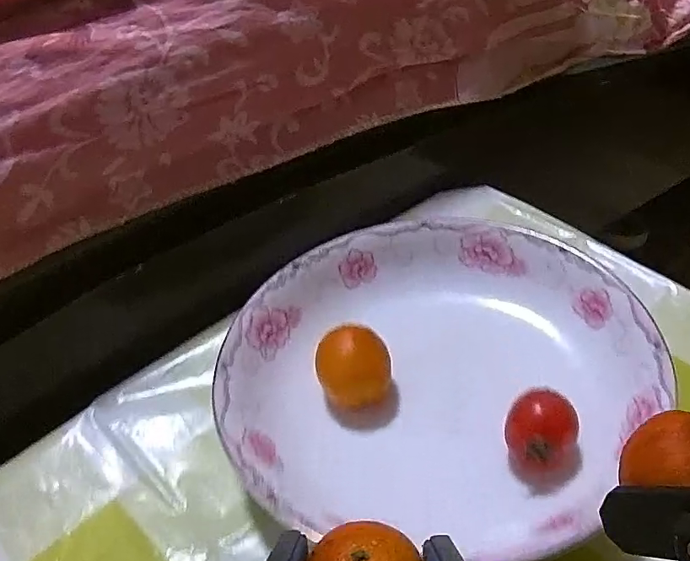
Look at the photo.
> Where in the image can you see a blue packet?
no blue packet in view
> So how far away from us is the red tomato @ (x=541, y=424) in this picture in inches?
8.5 inches
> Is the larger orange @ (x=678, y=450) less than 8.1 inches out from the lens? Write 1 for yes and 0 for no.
1
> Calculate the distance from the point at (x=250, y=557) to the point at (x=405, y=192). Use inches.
9.1 inches
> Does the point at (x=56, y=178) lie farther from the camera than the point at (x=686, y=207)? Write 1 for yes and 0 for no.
0
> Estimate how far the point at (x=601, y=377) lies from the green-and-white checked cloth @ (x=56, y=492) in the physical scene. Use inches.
9.6 inches
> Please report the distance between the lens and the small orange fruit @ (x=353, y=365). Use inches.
9.9 inches
